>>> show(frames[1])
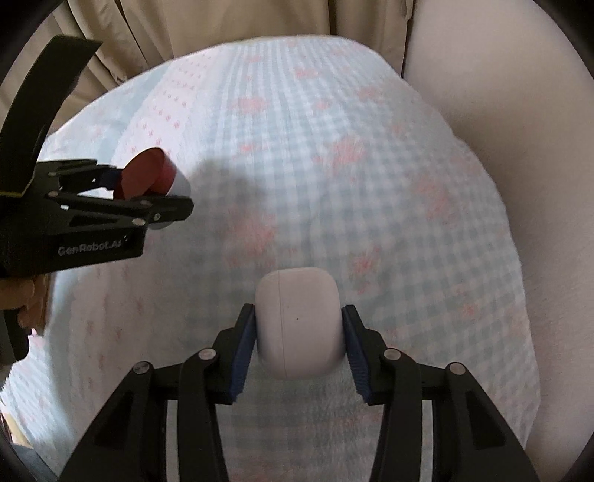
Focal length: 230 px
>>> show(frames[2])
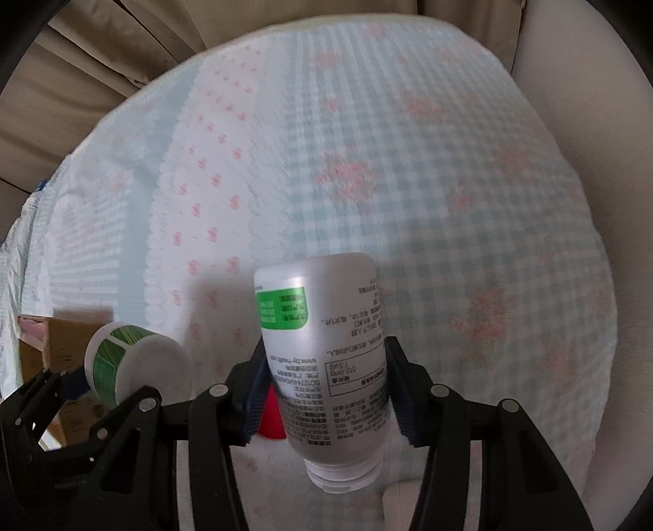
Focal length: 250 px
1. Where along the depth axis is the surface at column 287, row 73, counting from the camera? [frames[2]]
0.233 m.
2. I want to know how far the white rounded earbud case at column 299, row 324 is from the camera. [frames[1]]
Estimated at 0.100 m.
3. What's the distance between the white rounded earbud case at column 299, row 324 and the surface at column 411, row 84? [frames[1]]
Best guess: 0.703 m.
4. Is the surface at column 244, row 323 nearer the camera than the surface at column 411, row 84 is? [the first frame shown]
yes
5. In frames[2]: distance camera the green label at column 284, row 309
0.080 m from the camera.
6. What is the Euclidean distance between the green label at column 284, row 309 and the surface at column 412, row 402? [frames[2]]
0.053 m or so.
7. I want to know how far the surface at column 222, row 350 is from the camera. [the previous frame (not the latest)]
Roughly 0.078 m.
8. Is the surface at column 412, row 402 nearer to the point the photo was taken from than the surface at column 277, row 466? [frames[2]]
yes
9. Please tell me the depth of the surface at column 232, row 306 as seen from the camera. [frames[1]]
Maybe 0.148 m.
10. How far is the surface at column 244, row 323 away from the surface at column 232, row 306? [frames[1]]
Around 0.058 m.
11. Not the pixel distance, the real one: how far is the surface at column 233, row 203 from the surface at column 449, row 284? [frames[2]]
Around 0.192 m.
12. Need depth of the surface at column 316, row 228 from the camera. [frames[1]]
0.168 m from the camera.
